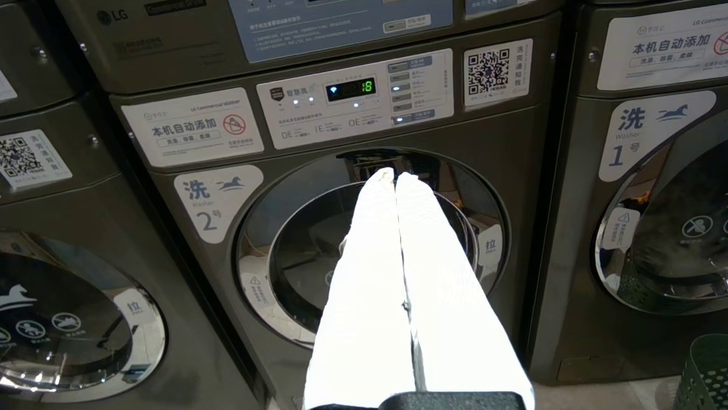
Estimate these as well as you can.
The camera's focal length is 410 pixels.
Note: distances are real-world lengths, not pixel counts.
### What's the straight distance from the point at (291, 326) over to the point at (174, 284)?
25.8cm.

### Which one is farther, camera-wise: the point at (527, 67) or the point at (174, 284)?
The point at (174, 284).

### What distance is the point at (291, 326) from the camera at?
88.8cm.

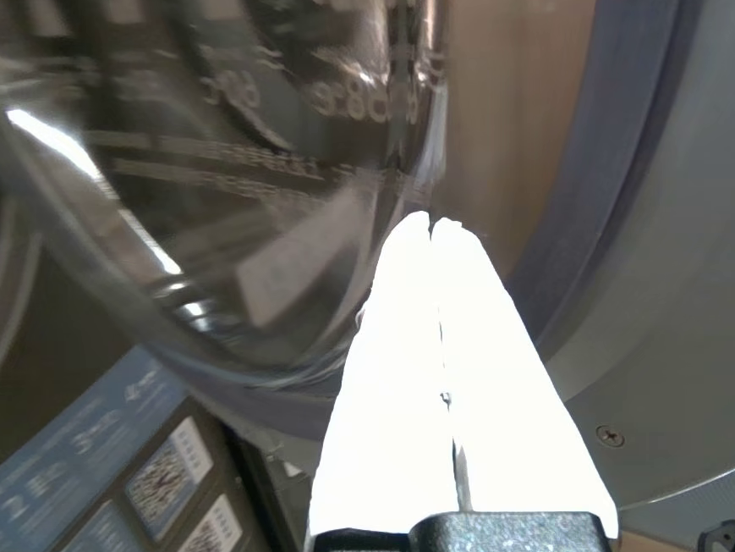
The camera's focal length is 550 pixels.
### What's the straight distance from the point at (112, 483) over to the point at (160, 522)?
9.4cm.

### Which one is farther, camera-wise: the point at (112, 483) or the point at (241, 460)?
The point at (241, 460).

### What distance is the point at (106, 403) from the camera at?
54.2cm.

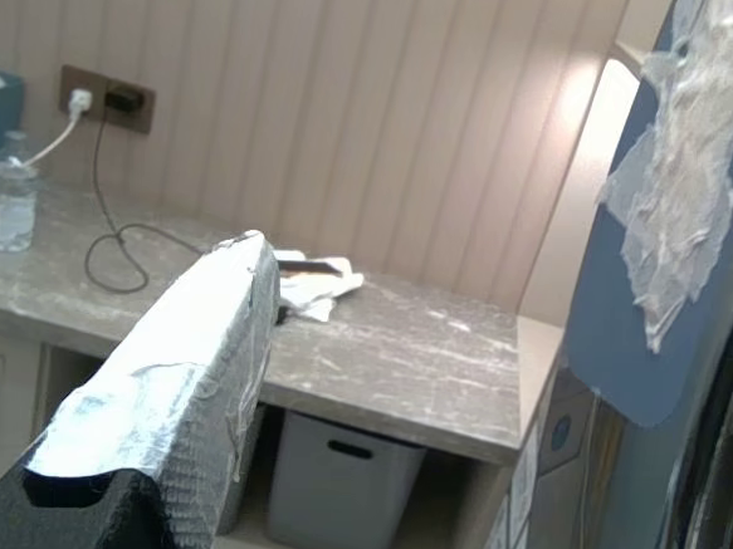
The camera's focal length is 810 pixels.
### What's the straight distance from the point at (439, 329) over to the point at (162, 82)?
70.5cm.

### Which one is farther, camera-wise: the point at (35, 318) or the point at (330, 510)?
The point at (330, 510).

### What distance is the point at (24, 54) from the camera at?
161.7cm.

